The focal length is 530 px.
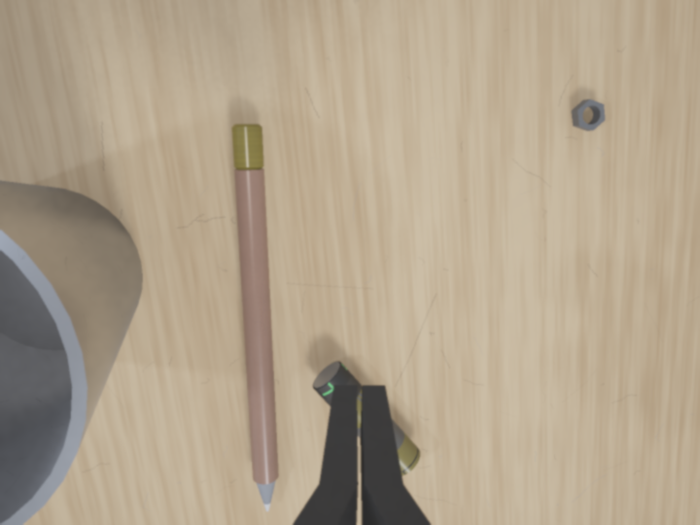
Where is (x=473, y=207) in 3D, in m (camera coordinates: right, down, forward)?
(0.046, -0.020, 0.198)

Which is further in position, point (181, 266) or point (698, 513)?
point (698, 513)

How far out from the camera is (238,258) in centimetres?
19.4

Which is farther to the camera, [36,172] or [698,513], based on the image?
[698,513]

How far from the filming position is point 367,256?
0.651 feet

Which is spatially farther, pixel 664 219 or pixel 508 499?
pixel 508 499

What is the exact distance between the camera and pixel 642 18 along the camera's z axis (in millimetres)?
187

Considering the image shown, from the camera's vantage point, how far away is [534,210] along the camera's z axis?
200 mm

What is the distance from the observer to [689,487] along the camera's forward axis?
0.772 ft

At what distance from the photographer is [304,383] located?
0.683 feet

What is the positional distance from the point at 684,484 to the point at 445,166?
0.18 m

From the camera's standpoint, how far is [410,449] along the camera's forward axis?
0.675 feet

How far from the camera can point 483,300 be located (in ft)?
0.68

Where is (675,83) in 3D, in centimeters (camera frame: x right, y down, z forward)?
(11.8, -6.5, 19.3)

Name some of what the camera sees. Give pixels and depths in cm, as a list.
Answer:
- pen (256,303): 18.8 cm
- nut (596,118): 19.1 cm

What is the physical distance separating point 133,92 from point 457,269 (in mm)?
130

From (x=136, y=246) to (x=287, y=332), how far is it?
63 mm

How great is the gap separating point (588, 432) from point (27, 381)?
21.4cm
